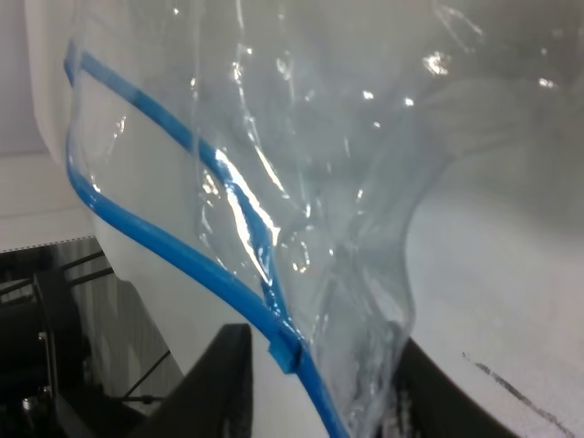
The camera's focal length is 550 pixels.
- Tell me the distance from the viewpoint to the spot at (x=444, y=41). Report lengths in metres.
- 0.148 metres
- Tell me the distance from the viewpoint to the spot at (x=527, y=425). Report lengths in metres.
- 0.100 metres
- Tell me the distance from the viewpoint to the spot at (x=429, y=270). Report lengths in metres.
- 0.167 metres
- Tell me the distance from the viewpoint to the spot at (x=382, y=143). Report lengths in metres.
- 0.178 metres
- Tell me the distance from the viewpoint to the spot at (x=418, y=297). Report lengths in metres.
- 0.174 metres
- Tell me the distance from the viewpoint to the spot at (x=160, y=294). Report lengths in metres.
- 0.408 metres
